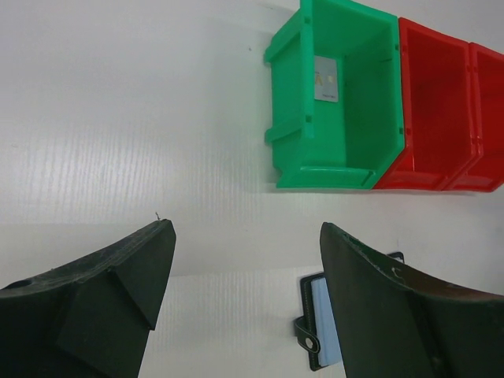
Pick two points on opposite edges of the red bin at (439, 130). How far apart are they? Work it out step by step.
Actual size: about 17.9 cm
Opposite edges: (423, 189), (446, 36)
Size in the image = sqrt((446 - 423)^2 + (189 - 36)^2) = 155 px
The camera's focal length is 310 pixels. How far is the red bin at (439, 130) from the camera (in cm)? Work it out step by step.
Distance = focal length * actual size / size in the image = 310 * 17.9 / 155 = 35.8 cm
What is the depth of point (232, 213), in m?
0.31
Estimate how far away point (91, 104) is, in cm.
26.3
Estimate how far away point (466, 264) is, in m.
0.46
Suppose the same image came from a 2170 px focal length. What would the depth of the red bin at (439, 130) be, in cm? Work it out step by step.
Distance = focal length * actual size / size in the image = 2170 * 17.9 / 155 = 250.6 cm
